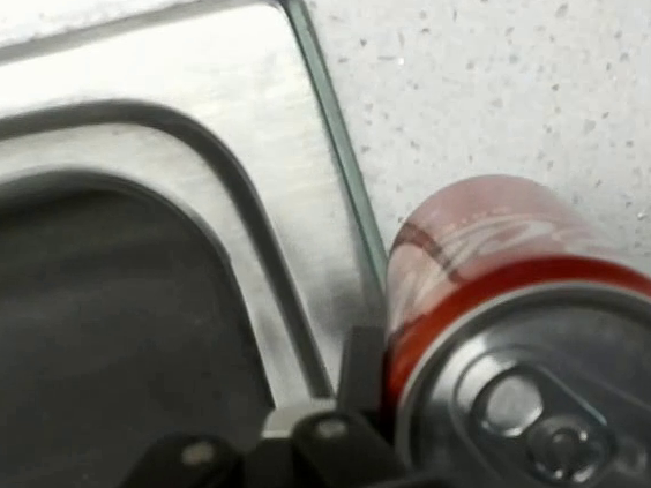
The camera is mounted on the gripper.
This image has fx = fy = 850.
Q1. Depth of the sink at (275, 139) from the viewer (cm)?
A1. 27.0 centimetres

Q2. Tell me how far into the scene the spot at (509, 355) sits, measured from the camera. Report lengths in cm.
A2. 13.0 centimetres

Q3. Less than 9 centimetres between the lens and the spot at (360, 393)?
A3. no

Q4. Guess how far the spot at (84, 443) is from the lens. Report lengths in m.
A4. 0.430 metres

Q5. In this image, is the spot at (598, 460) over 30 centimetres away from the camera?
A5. no

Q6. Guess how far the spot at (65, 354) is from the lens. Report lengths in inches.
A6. 16.6 inches

